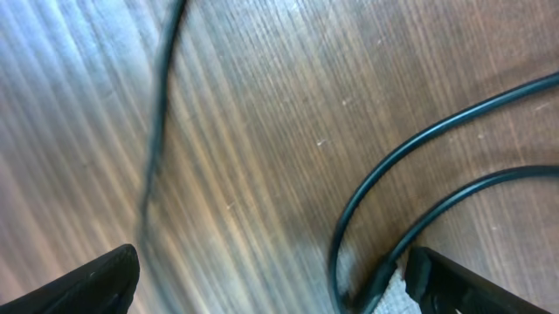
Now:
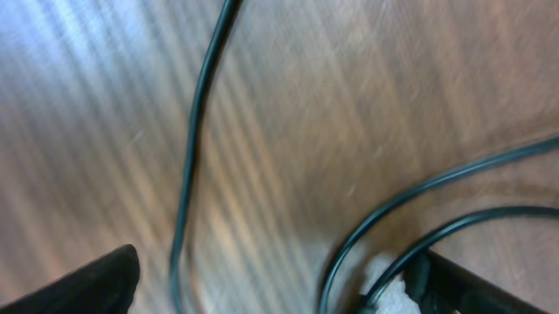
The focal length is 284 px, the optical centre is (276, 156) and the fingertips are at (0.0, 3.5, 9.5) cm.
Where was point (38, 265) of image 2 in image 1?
[39, 260]
